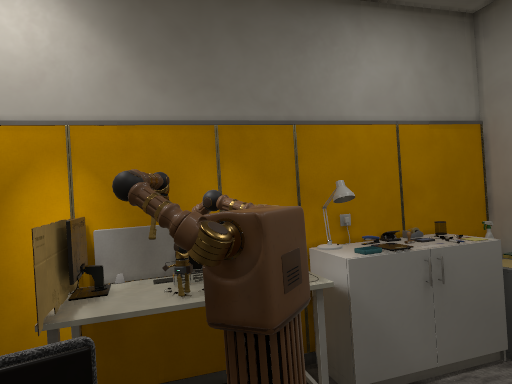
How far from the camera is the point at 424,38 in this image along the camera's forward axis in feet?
9.374

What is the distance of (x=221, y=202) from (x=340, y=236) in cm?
133.9

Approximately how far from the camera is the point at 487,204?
297.3 cm

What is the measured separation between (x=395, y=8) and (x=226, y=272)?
2658mm

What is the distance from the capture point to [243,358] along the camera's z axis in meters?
1.090

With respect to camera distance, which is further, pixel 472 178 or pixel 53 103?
pixel 472 178

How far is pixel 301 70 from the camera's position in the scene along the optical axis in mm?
2536

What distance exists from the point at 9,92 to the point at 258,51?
151.9 cm

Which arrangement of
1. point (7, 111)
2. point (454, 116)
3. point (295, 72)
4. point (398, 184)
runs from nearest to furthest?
point (7, 111) → point (295, 72) → point (398, 184) → point (454, 116)

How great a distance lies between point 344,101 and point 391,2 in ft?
2.920

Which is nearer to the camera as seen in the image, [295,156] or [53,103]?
[53,103]

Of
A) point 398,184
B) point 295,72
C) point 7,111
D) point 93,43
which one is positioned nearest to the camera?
point 7,111

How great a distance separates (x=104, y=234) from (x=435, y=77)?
271.2 cm

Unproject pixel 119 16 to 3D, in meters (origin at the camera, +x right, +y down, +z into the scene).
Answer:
(-0.834, -1.072, 2.188)

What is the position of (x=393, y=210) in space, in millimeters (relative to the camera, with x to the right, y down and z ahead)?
(1039, 140, 2707)

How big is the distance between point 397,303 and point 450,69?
199.9 cm

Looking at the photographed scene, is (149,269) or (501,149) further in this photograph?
(501,149)

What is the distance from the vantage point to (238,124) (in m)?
2.364

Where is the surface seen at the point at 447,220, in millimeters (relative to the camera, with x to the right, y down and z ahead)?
(1525, 227, 2853)

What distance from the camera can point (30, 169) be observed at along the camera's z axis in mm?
2010

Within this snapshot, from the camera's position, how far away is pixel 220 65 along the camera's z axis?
2365mm

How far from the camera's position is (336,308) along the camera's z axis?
7.106ft

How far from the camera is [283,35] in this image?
2502 mm
